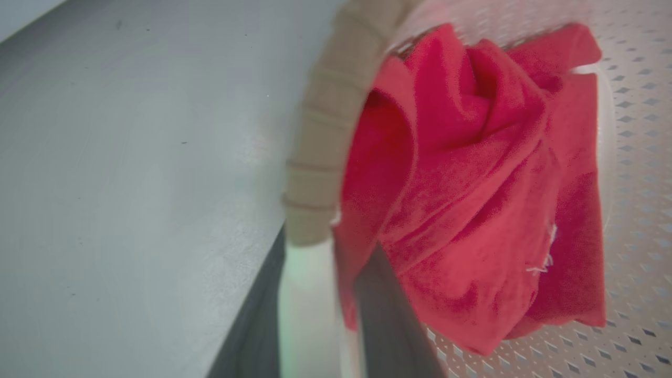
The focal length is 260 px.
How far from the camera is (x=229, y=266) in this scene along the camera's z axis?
227 mm

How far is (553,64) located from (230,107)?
9.29 inches

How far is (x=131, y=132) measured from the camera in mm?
199

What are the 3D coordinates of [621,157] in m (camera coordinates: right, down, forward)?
(0.263, -0.022, 0.221)

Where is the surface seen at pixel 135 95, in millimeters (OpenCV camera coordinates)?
(-155, -66, 194)

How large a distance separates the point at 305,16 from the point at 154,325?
0.989 ft

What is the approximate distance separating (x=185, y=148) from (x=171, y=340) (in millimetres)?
182

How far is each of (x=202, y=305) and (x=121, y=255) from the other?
0.266 feet

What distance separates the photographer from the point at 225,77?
0.202m

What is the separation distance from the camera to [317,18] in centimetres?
20.2

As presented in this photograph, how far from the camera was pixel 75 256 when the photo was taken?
0.206 m

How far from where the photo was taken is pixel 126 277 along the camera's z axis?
0.708 feet

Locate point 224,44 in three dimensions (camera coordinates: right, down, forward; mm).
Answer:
(-86, -106, 197)

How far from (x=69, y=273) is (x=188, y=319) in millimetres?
107

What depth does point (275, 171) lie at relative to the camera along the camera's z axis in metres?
0.212

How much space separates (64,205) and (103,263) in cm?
5.7

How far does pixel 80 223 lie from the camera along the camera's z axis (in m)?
0.200

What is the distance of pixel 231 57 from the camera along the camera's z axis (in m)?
0.199
